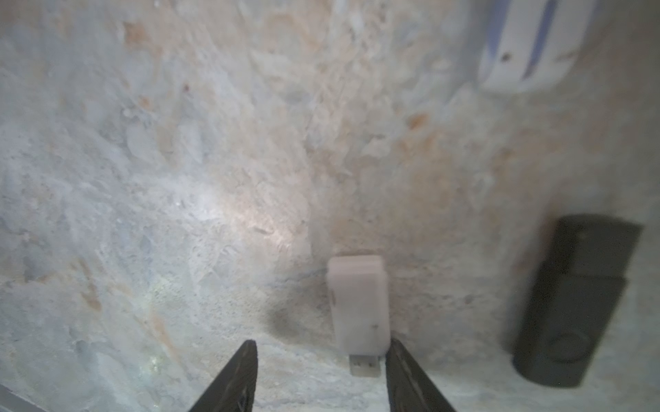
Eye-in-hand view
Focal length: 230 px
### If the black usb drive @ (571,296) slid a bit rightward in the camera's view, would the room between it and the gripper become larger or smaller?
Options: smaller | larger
larger

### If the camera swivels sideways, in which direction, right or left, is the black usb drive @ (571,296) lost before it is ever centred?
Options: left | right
left

